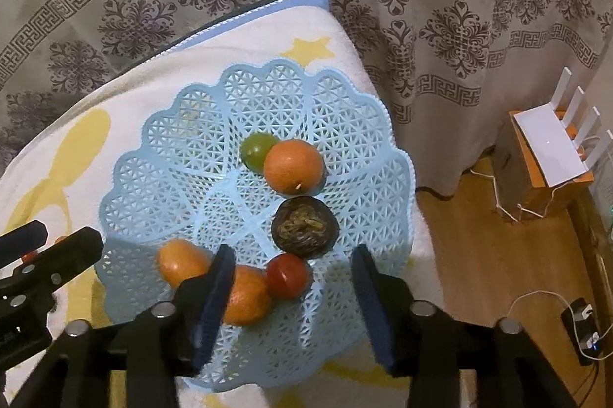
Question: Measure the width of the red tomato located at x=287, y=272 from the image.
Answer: 0.026 m

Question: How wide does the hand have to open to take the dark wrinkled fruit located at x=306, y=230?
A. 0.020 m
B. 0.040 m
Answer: B.

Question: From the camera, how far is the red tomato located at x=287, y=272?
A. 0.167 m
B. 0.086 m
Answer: A.

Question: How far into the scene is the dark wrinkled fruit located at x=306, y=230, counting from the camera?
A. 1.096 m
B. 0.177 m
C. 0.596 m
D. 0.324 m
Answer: B.

